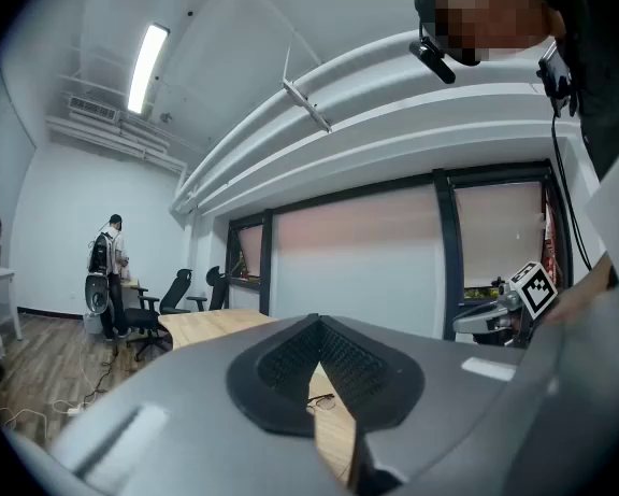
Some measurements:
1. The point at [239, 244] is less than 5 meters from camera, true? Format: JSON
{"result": true}
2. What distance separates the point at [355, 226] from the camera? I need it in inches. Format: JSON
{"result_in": 52.0}
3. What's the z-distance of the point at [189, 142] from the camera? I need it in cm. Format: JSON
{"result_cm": 234.8}
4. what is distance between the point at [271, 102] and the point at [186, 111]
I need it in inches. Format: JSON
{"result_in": 91.9}
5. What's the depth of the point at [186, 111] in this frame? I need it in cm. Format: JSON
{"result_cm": 167.2}
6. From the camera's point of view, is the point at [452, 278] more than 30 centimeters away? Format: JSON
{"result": true}
